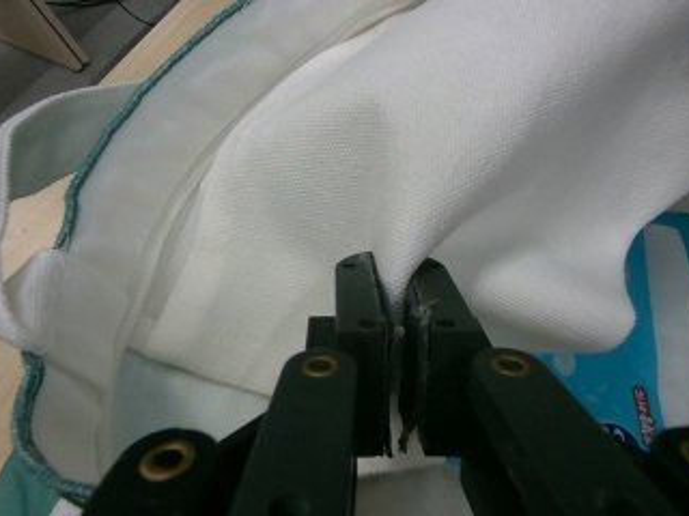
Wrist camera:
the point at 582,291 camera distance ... 131 mm
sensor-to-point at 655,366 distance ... 220 mm
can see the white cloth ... YES
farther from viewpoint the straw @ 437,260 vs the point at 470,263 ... No straw in view
